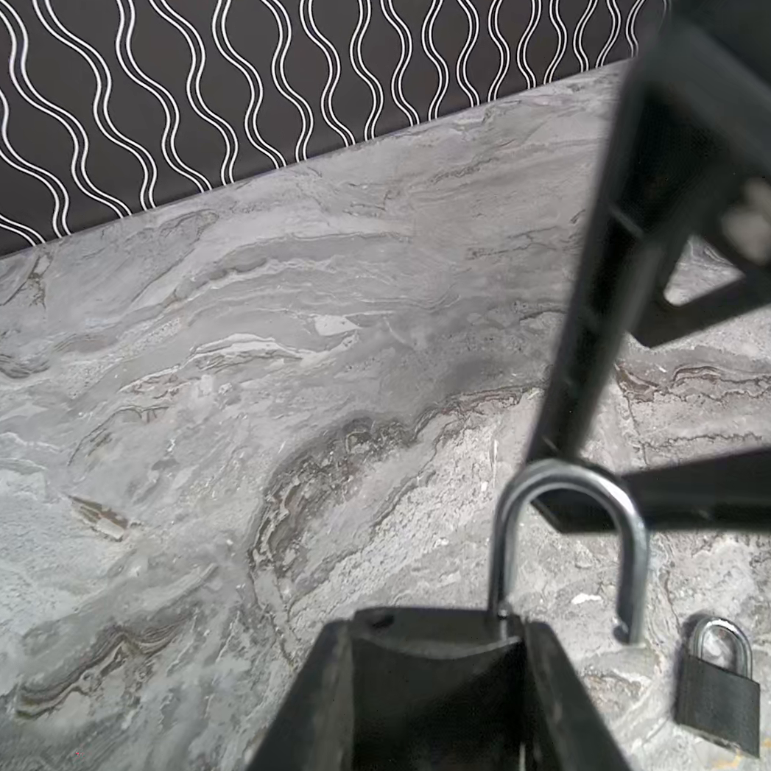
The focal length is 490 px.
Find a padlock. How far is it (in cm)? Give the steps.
Location: (718, 694)
Edge pixels: (677, 687), (758, 687)
Span in the image = 758 - 677 = 81 px
Real span ≈ 3.5 cm
Depth = focal length × real span / span in the image = 490 × 3.5 / 81 = 21.2 cm
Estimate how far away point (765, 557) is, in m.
0.27
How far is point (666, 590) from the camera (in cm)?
25.9
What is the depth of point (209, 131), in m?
0.50
